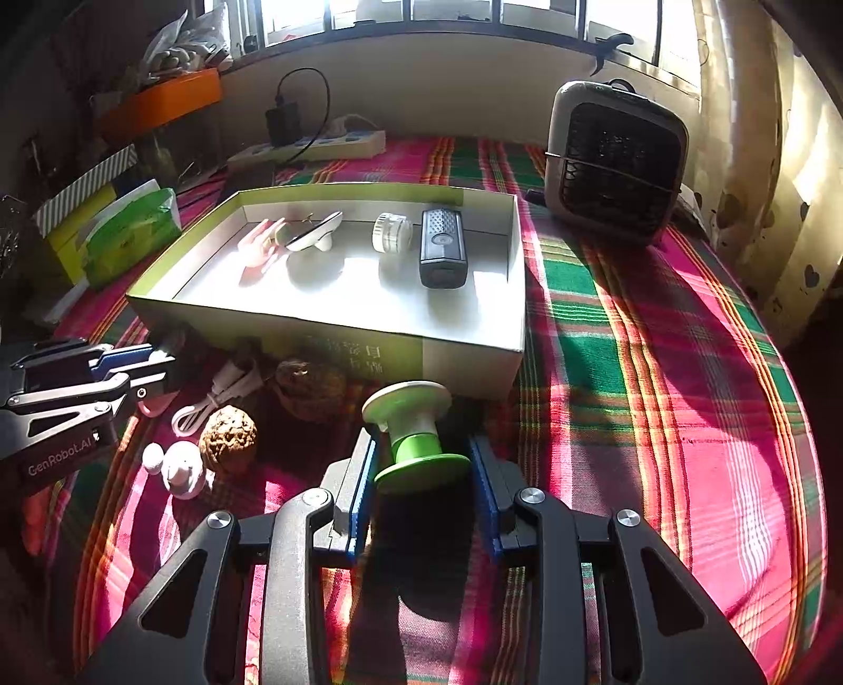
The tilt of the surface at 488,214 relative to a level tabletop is 87 degrees.
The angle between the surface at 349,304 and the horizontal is 1 degree.
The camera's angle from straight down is 41 degrees.
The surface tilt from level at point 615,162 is 80 degrees.
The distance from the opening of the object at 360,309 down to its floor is 0.035 m.
